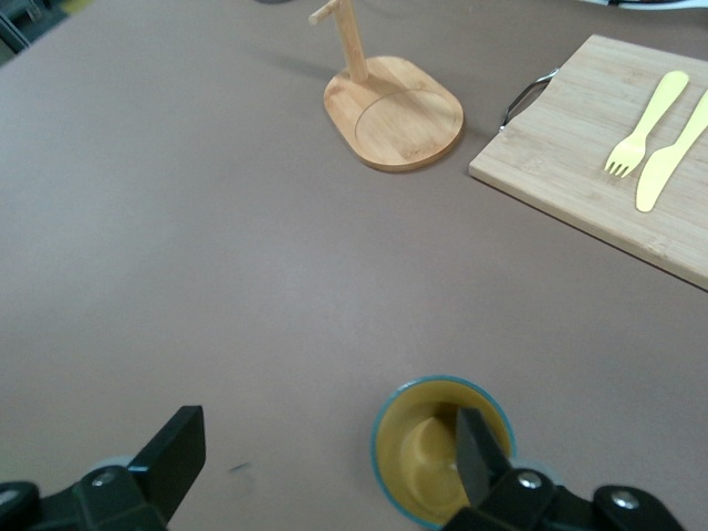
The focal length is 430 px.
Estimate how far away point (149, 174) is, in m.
0.589
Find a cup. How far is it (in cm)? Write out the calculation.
Pixel: (414, 450)
Opposite edges: (386, 496), (484, 390)
Span in pixels = sqrt((484 - 386)**2 + (496 - 390)**2) = 144 px
Actual span ~ 8.2 cm
Distance from the camera = focal length * actual span / span in pixels = 430 * 8.2 / 144 = 24.5 cm
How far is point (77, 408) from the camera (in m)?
0.424
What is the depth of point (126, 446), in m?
0.391
